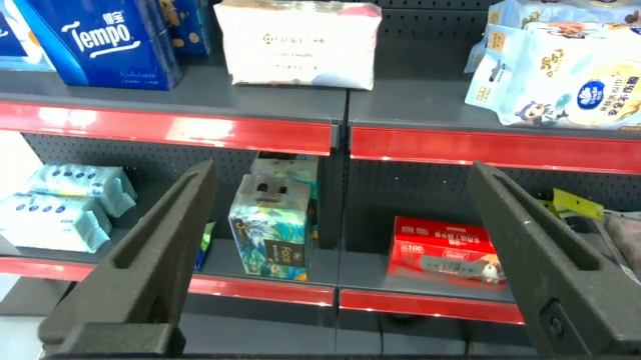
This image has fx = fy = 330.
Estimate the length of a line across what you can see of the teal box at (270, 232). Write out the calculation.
True span: about 20.4 cm
Edges: (266, 276), (276, 177)
Span in pixels = sqrt((276 - 266)^2 + (276 - 177)^2) = 100 px
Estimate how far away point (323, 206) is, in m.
0.777
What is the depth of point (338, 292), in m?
0.681
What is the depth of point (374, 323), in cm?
90.3
